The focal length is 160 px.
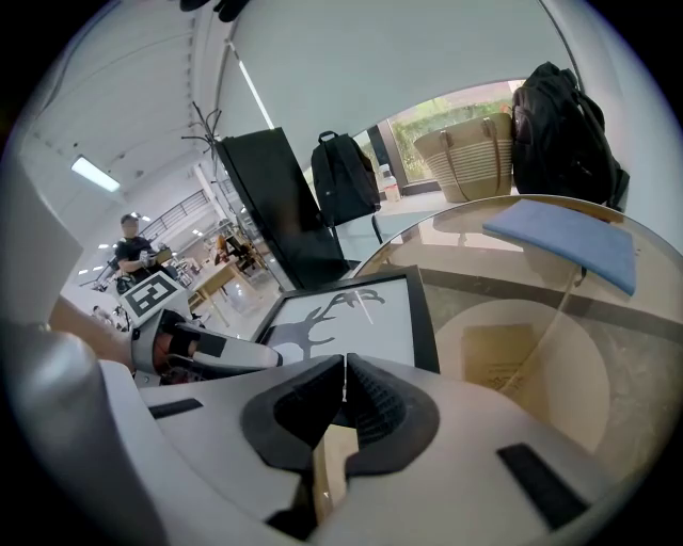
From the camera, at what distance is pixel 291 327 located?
7.04 inches

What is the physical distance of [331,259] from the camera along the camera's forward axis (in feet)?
4.00

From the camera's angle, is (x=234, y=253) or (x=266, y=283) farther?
(x=234, y=253)

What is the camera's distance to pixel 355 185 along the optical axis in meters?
0.77

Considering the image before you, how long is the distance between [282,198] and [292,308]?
0.90m

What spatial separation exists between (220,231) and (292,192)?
429.8 cm

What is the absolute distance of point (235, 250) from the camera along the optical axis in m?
2.85

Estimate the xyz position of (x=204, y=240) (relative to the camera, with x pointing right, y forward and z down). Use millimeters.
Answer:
(-4232, 3969, -983)

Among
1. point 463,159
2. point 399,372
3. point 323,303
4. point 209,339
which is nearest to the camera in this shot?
point 399,372

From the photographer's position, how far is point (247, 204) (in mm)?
773

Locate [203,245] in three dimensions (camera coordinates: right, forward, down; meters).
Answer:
(-4.237, 3.944, -0.815)

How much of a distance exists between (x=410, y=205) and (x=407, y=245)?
0.55m

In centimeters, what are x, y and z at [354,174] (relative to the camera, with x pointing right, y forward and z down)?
(6.2, 76.1, -51.3)

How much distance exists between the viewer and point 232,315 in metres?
1.69

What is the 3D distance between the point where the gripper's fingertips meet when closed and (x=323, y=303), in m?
0.09

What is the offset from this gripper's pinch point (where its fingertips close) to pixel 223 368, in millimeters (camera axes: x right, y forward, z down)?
(-95, 0, 29)

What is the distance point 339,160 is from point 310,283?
801 mm

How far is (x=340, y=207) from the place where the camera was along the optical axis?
867 millimetres

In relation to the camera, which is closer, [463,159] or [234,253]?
[463,159]

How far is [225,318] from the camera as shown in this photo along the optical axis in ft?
5.53

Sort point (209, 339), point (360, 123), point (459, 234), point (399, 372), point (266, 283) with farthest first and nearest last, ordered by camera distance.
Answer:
point (266, 283) → point (360, 123) → point (459, 234) → point (209, 339) → point (399, 372)

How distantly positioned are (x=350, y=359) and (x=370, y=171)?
3.090ft

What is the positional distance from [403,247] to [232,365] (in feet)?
0.89

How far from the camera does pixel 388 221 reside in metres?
0.72

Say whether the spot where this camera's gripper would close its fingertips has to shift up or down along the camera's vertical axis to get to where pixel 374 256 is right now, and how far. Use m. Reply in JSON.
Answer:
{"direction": "up", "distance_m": 0.080}

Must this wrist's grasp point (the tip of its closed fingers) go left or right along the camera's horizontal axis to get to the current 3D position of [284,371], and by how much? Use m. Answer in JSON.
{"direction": "left", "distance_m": 0.025}

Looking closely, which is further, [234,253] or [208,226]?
[208,226]
